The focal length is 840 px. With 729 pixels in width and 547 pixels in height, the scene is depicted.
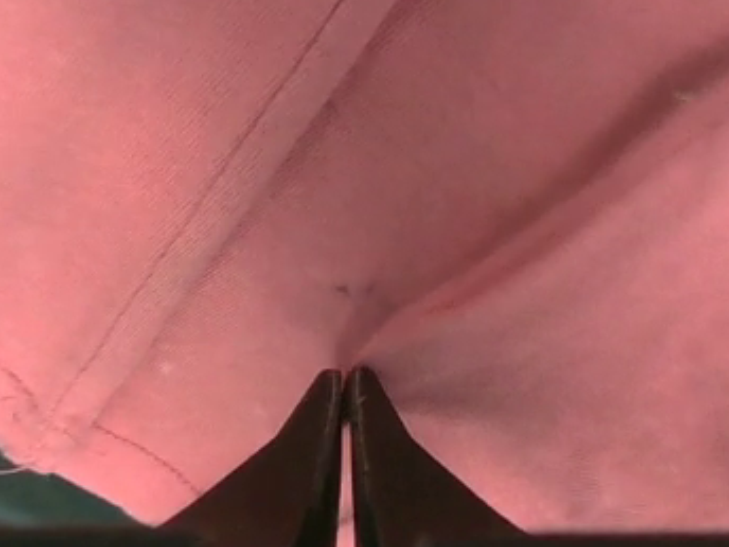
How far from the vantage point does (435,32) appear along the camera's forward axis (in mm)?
103

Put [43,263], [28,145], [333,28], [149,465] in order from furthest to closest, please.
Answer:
[149,465]
[43,263]
[28,145]
[333,28]

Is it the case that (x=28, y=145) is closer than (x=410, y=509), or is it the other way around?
(x=410, y=509)

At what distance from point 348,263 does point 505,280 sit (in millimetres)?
25

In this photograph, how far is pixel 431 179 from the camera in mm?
117

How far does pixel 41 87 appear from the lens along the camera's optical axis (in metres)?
0.128

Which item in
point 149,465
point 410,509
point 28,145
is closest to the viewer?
point 410,509

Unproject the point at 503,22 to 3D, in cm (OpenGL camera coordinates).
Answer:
(1.7, 3.0, -10.0)

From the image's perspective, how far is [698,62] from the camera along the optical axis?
0.316 feet

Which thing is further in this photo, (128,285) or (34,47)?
(128,285)

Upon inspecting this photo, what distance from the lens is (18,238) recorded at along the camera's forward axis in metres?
0.155

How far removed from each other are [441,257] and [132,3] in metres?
0.057

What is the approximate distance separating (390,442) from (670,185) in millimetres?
48

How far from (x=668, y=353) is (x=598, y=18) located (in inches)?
2.13

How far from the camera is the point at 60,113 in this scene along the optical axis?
0.131m

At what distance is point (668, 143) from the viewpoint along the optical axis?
4.04 inches

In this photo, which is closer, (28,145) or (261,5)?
(261,5)

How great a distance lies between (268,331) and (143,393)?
0.043m

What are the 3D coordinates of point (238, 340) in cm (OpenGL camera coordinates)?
(-2.4, -1.3, -15.6)

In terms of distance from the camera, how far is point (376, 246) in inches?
5.08

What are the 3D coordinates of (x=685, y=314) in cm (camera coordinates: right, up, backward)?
(4.6, -0.6, -12.0)

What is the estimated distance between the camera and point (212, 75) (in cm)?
11.7

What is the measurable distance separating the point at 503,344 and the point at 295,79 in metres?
0.052
